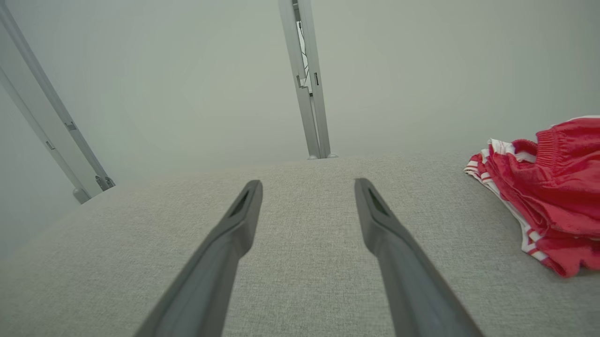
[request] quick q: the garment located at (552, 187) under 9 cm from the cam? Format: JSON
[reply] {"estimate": false}
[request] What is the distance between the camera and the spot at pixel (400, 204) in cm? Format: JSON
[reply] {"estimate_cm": 29.6}
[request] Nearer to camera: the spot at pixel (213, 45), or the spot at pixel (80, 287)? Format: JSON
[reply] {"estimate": "spot at pixel (80, 287)"}
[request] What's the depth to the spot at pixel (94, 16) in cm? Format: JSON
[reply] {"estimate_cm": 69.5}
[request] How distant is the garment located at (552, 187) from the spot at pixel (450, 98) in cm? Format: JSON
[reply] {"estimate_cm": 51.8}
